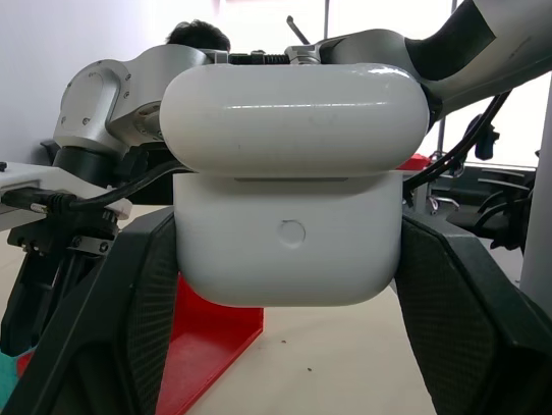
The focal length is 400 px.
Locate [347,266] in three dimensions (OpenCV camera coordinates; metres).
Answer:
(0.015, 0.012, 0.085)

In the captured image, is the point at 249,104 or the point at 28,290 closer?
the point at 249,104

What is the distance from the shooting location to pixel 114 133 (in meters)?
0.26

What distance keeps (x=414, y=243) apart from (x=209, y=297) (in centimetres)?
4.6

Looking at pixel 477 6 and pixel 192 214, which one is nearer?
pixel 192 214

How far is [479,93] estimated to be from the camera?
0.27 metres

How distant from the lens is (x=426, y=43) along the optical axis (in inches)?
10.59

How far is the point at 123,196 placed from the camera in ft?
0.71

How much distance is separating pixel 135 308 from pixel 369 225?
0.05m

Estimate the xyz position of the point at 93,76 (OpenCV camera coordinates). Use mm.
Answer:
(-124, -89, 263)

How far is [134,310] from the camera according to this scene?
6.3 centimetres

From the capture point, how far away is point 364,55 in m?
0.27

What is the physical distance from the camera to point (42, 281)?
227 mm

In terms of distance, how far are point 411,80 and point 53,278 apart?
0.23m

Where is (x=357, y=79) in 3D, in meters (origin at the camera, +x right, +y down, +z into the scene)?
(0.015, -0.024, 0.075)

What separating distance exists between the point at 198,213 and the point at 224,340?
25.2 centimetres

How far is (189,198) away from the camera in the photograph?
8.5 centimetres

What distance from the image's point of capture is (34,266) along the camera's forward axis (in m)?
0.22

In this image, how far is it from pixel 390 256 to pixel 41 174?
7.22 inches

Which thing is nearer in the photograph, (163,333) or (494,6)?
(163,333)

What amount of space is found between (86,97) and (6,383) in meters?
0.18
